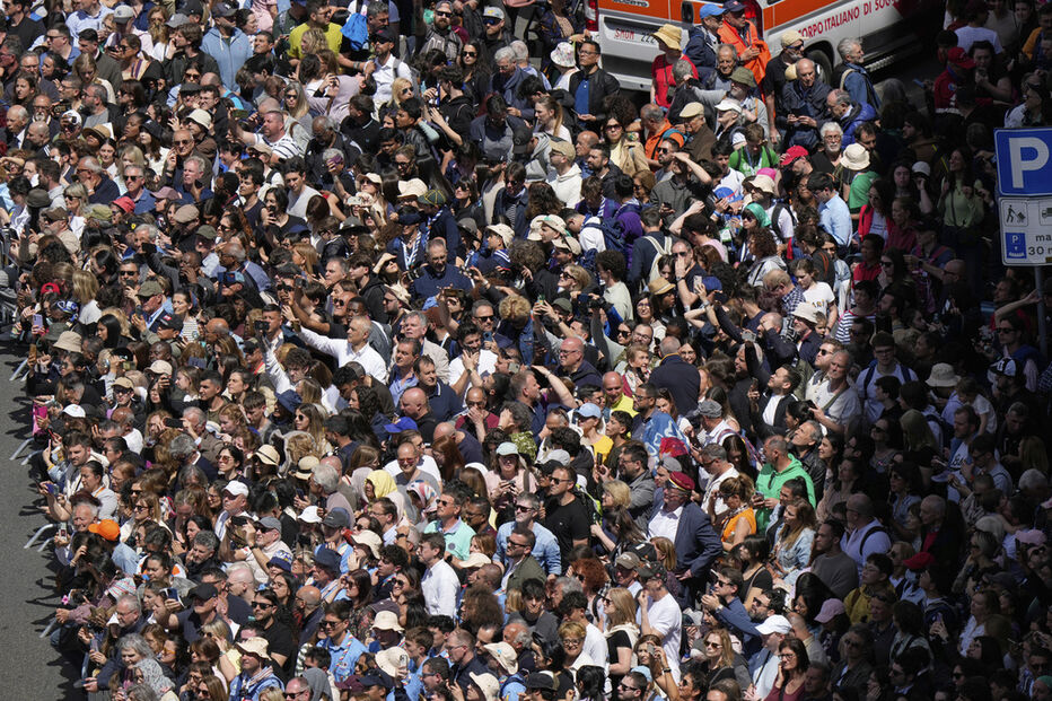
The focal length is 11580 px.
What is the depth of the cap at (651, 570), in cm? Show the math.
Edge pixels: (638, 573), (666, 573)
True size: about 22.8 cm
Apparent size = 666 - 638 = 28 px
Distance from the camera = focal length * true size / apparent size = 11580 * 22.8 / 28 = 9429.4 cm
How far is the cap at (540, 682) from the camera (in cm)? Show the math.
Edge pixels: (525, 682), (556, 685)
True size: about 22.0 cm
Apparent size = sqrt((556 - 525)^2 + (685 - 682)^2) = 31 px
Distance from the camera = focal length * true size / apparent size = 11580 * 22.0 / 31 = 8218.1 cm
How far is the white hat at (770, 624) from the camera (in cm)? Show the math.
Edge pixels: (755, 626), (790, 625)
True size: about 28.3 cm
Apparent size = sqrt((790 - 755)^2 + (626 - 625)^2) = 35 px
Distance from the camera = focal length * true size / apparent size = 11580 * 28.3 / 35 = 9363.3 cm
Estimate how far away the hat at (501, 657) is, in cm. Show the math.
Edge pixels: (488, 643), (516, 673)
True size: about 31.0 cm
Apparent size = sqrt((516 - 488)^2 + (673 - 643)^2) = 41 px
Distance from the camera = focal length * true size / apparent size = 11580 * 31.0 / 41 = 8755.6 cm
